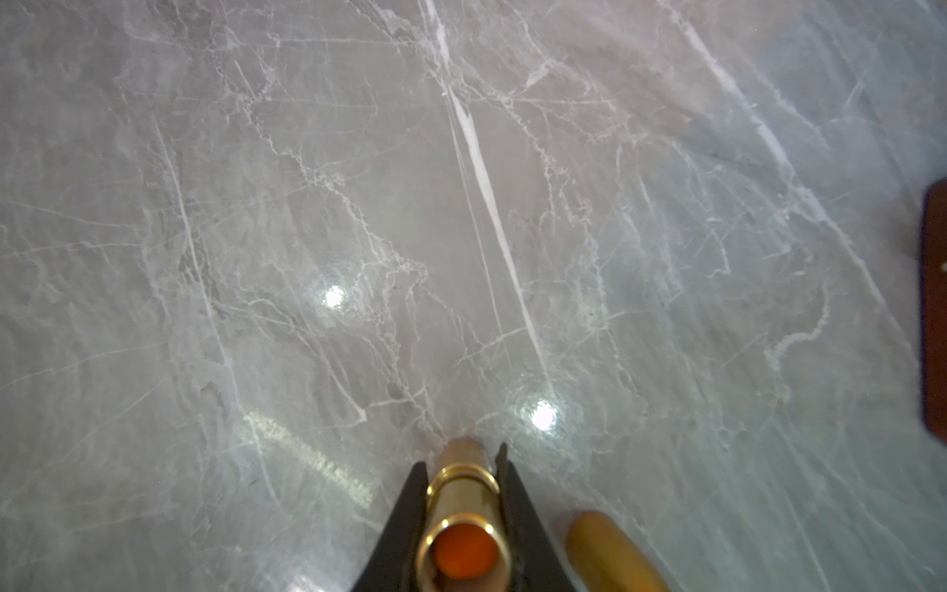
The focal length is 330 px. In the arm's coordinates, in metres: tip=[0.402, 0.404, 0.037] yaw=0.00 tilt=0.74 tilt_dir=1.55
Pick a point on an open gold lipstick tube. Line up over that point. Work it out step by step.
Open gold lipstick tube: at (464, 518)
Where the gripper would land: (465, 478)
Error right in the image ~ -0.001 m
Error up in the image ~ 0.003 m
Image right, in the arm's axes = (cos(yaw), sin(yaw)) = (cos(0.00), sin(0.00)) = (1.000, 0.000)
Image up, in the arm's axes = (-sin(yaw), cos(yaw)) = (0.000, 1.000)
Move = error right * image right + error up * image up = -0.001 * (1.000, 0.000) + 0.003 * (0.000, 1.000) = (-0.001, 0.003) m
Goal = tip + move = (0.402, 0.404) + (-0.001, 0.003) = (0.401, 0.407) m
Distance to move = sqrt((-0.001)**2 + 0.003**2) = 0.003 m
Lined up to begin with (within 0.02 m)? 0.003 < 0.02, so yes
